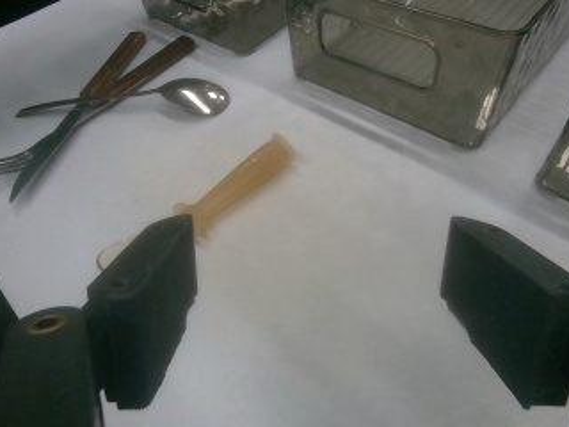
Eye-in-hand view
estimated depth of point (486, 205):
21 cm.
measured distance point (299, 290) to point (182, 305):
11 cm.
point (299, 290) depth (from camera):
20 cm.
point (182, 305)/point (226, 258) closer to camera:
Point (182, 305).
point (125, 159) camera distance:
27 cm.
